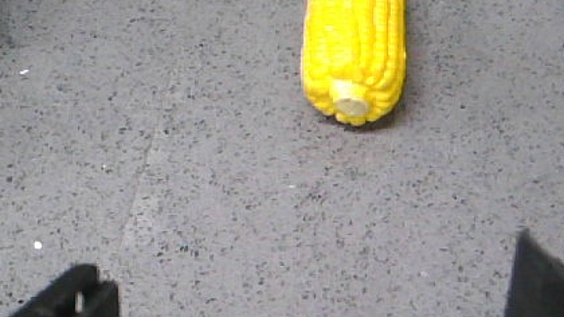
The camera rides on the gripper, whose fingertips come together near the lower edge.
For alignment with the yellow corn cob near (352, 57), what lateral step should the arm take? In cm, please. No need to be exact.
right: 2 cm
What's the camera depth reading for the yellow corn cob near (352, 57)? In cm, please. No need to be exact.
30 cm
